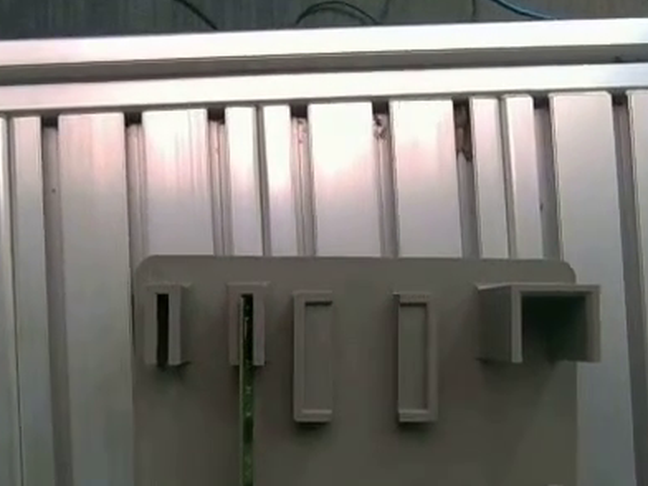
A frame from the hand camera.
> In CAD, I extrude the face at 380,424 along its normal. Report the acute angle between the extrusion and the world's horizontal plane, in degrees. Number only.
89
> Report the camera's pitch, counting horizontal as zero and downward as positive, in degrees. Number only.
81
